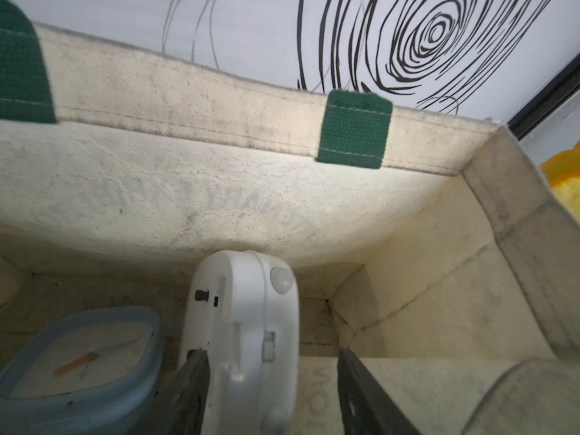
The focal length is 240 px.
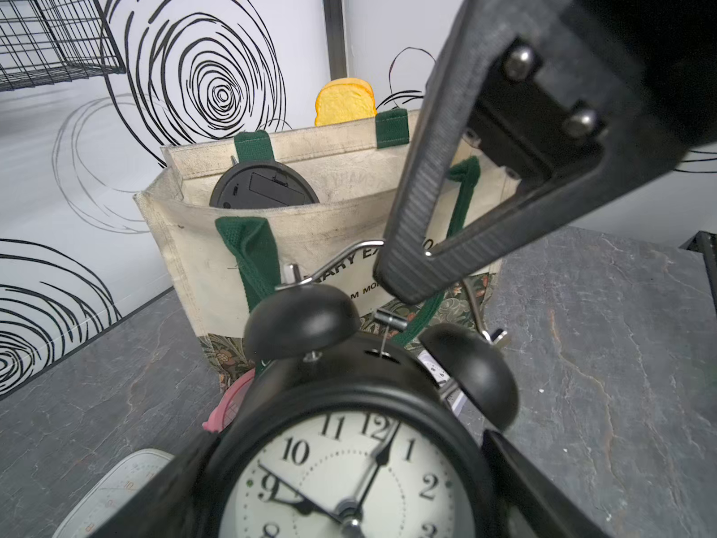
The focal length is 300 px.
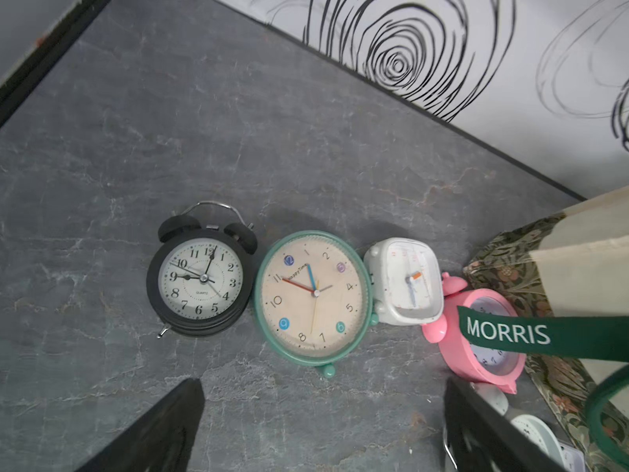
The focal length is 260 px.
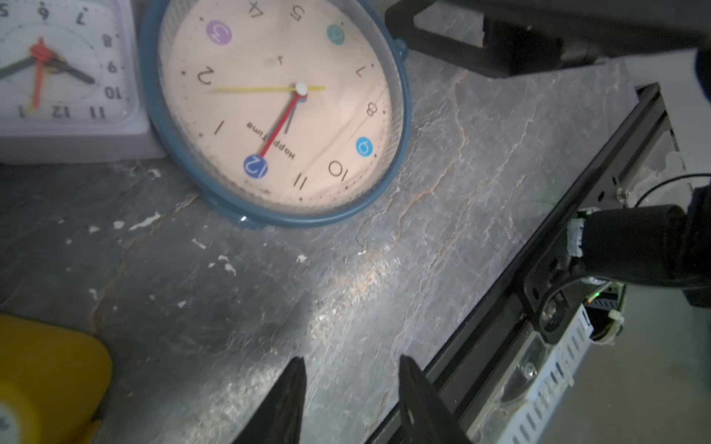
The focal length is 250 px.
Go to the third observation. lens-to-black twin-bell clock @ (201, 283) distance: 23.2 centimetres
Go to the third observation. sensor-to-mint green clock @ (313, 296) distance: 26.6 centimetres
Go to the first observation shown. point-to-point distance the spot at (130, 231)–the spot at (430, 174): 19.4 centimetres
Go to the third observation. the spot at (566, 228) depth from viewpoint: 30.2 centimetres
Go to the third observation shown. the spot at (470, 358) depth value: 28.9 centimetres
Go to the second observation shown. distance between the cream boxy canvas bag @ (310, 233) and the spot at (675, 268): 56.2 centimetres
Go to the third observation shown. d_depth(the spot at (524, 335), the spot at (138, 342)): 5.1 centimetres
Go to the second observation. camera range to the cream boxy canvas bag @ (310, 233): 21.7 centimetres
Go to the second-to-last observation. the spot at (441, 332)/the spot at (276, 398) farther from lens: the spot at (441, 332)
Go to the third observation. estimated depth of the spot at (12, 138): 25.5 centimetres
